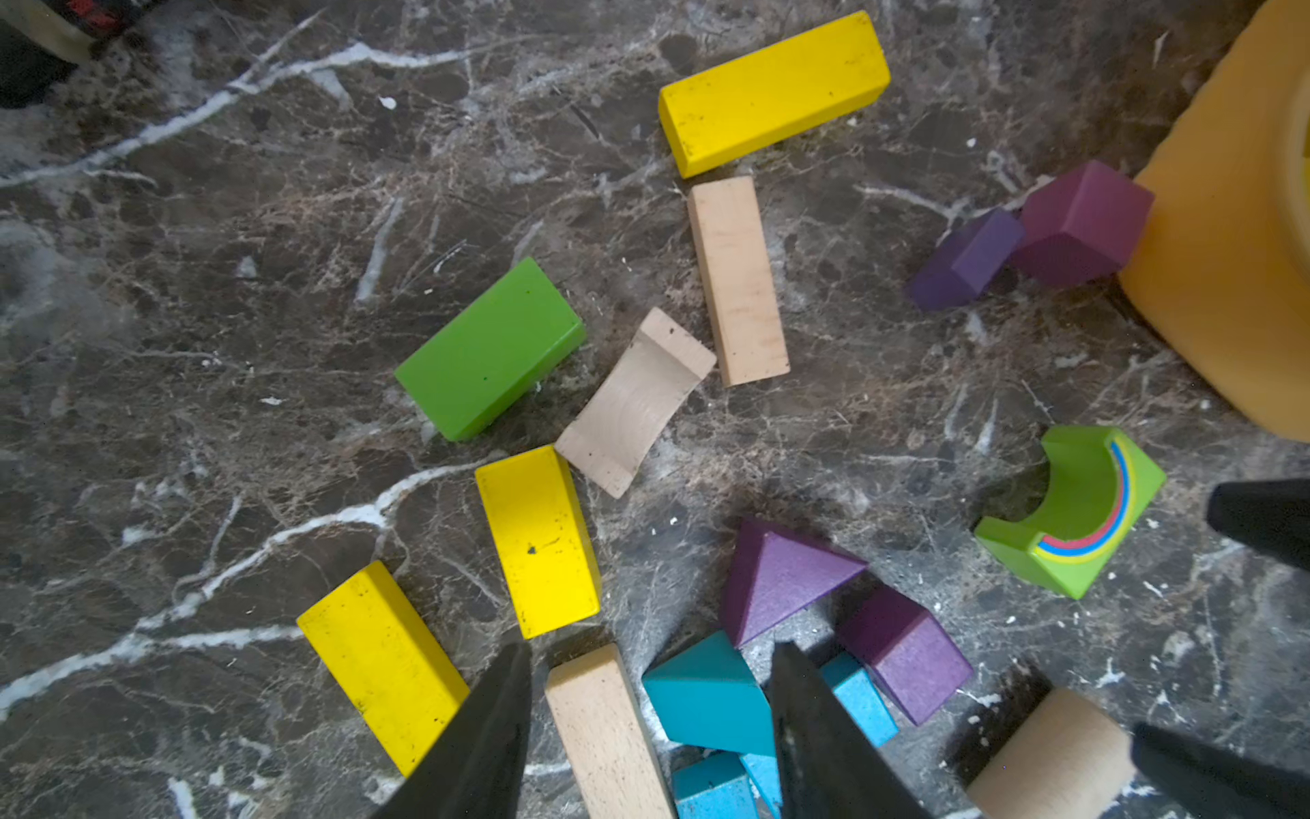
Tell me the coordinates of the teal wedge in the camera's frame of reference, where the axes are x right, y down, z forward, in cm.
Answer: (2.1, 9.7, 16.4)
so where's the wooden arch relative to the camera? x, y, z please, in cm, axes x right, y down, z forward.
Answer: (-0.5, -0.1, 18.0)
